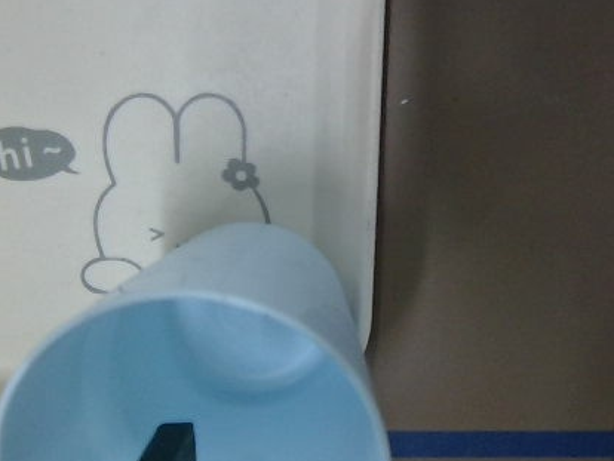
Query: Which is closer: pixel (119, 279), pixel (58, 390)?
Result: pixel (58, 390)
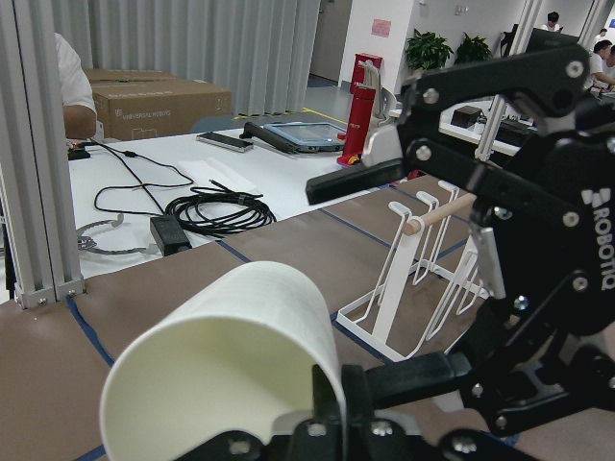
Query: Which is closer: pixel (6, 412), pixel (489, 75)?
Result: pixel (489, 75)
